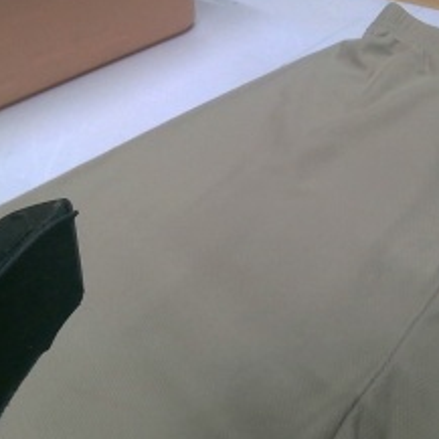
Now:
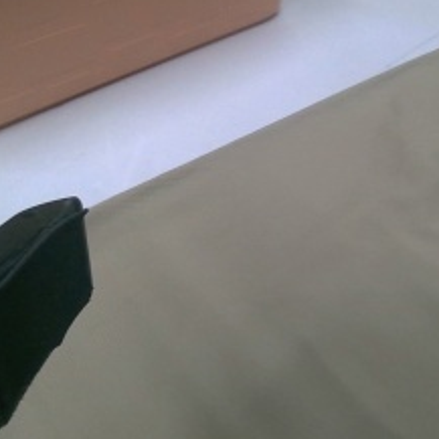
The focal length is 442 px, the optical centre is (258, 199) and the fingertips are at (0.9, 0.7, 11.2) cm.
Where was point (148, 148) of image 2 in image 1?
[69, 145]
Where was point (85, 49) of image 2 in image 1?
[10, 63]
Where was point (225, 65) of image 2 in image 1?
[144, 72]
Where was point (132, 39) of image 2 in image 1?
[55, 53]
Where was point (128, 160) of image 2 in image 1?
[50, 155]
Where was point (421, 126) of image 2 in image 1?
[303, 110]
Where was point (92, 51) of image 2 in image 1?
[16, 65]
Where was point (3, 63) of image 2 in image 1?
out of view
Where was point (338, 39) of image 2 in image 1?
[244, 45]
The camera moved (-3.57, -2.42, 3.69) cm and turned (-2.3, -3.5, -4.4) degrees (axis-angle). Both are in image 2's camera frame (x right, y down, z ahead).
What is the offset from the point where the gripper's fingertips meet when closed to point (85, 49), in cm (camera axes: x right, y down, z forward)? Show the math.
In image 1: (10, 63)
Lens distortion: small, but the parallax is too slight for a reliable depth
Depth ≈ 23.7 cm
Right of the camera = (x - centre x) · depth / focal length = (85 - 258) · 23.7 / 442 = -9.3 cm
Down from the camera = (y - centre y) · depth / focal length = (49 - 199) · 23.7 / 442 = -8.0 cm
Offset = (right, down, depth) - fingertips = (-9.3, -8.0, 23.7) - (0.9, 0.7, 11.2) = (-10.2, -8.7, 12.5) cm
If I closed now, would that point be between the fingertips? no
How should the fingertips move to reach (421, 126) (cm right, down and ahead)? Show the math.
In image 1: (303, 110)
Lens distortion: small
Without the rotation = (303, 110) rotated by (2.3, 3.5, 4.4) degrees = (339, 95)
Parallax in x = 339 - 421 = -82 px
Pixels from centre = 339 - 258 = 81 px
Depth = (focal length · move right - pixels from centre · move ahead) / parallax = (442 · (-3.57) - 81 · 3.69) / (-82) = (-1577.94 - 298.89) / (-82) = -1876.83 / (-82) = 22.9 cm
Right of the camera = (x - centre x) · depth / focal length = (421 - 258) · 22.9 / 442 = 8.4 cm
Down from the camera = (y - centre y) · depth / focal length = (126 - 199) · 22.9 / 442 = -3.8 cm
Offset = (right, down, depth) - fingertips = (8.4, -3.8, 22.9) - (0.9, 0.7, 11.2) = (7.5, -4.5, 11.7) cm
If I closed now, would that point be between the fingertips? no
